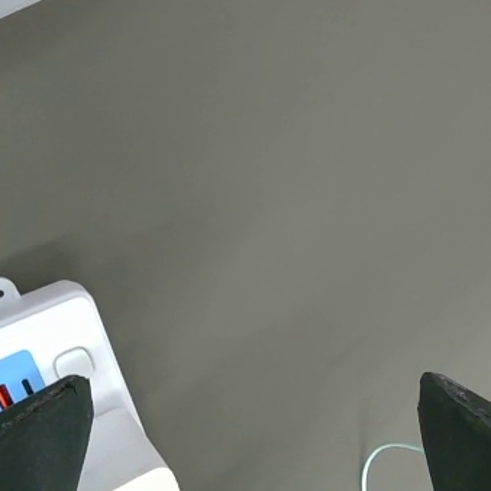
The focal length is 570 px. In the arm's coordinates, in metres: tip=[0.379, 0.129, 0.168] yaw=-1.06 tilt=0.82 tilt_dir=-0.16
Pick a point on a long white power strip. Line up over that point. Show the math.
Long white power strip: pixel (7, 343)
Spot straight below the gripper: (83, 289)
Gap right in the picture: about -0.041 m
Gap up in the picture: about -0.012 m
Picture right, in the arm's axes = (cos(yaw), sin(yaw)) = (cos(-1.06), sin(-1.06)) = (0.489, -0.872)
Picture up, in the arm's axes = (-sin(yaw), cos(yaw)) = (0.872, 0.489)
Move = gap right * picture right + gap up * picture up = -0.041 * (0.489, -0.872) + (-0.012) * (0.872, 0.489) = (-0.031, 0.030) m
New position = tip + move = (0.379, 0.129) + (-0.031, 0.030) = (0.348, 0.159) m
Distance to move = sqrt((-0.031)^2 + 0.030^2) = 0.043 m
Lined up before the move (within 0.02 m)? 0.043 >= 0.02, so no
